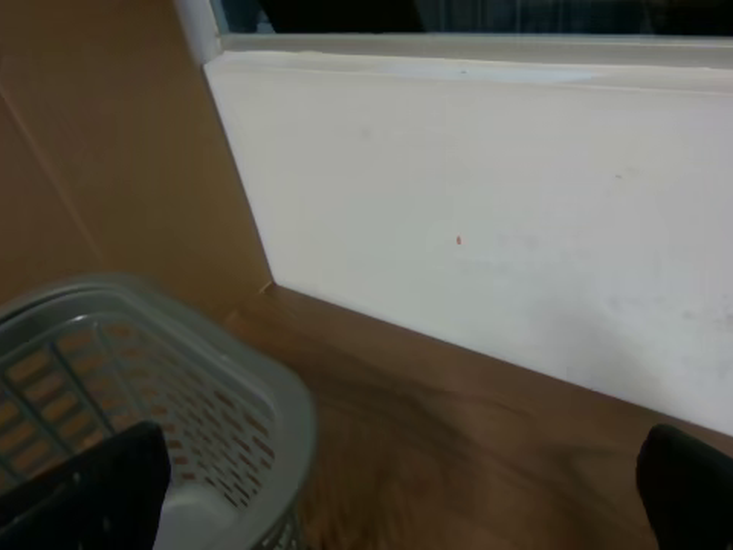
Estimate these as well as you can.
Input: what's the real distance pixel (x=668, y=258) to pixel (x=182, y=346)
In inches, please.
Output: The actual distance between pixel (x=668, y=258) and pixel (x=182, y=346) is close to 16.4 in.
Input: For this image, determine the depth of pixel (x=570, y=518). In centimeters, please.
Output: Pixel (x=570, y=518) lies at roughly 46.1 cm from the camera.
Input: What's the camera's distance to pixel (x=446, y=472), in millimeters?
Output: The depth of pixel (x=446, y=472) is 522 mm.
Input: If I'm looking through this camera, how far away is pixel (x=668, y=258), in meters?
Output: The estimated depth of pixel (x=668, y=258) from the camera is 0.436 m.
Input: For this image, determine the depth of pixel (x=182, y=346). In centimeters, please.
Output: Pixel (x=182, y=346) has a depth from the camera of 34.0 cm.
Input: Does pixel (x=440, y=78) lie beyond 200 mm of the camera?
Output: yes
